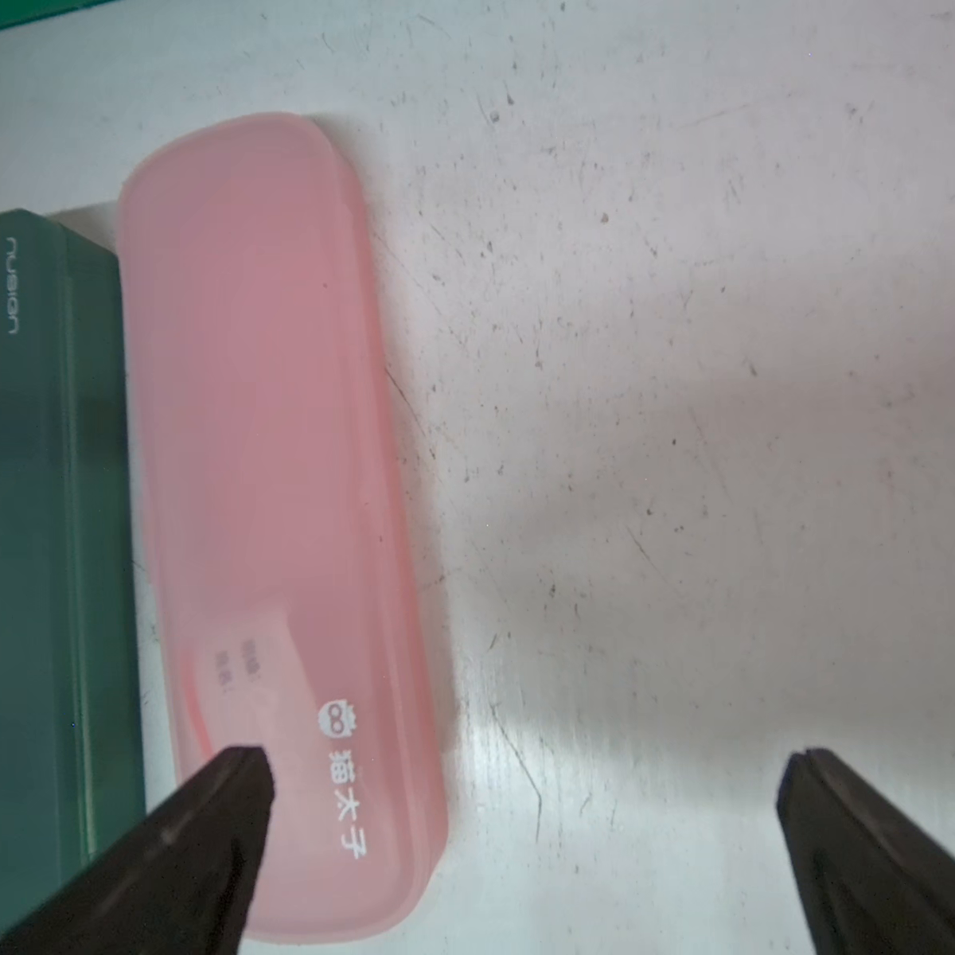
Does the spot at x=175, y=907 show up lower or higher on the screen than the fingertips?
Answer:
lower
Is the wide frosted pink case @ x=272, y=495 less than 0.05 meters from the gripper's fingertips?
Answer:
no
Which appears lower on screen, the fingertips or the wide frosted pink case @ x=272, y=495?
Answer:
the fingertips
